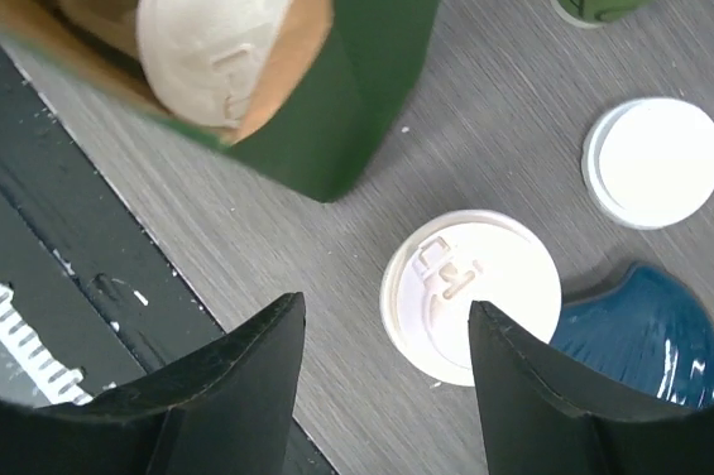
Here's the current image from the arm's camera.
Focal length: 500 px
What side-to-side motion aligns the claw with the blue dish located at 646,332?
7.3 inches to the right
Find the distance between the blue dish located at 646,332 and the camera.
14.0 inches
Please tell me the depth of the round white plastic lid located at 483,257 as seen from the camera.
9.4 inches
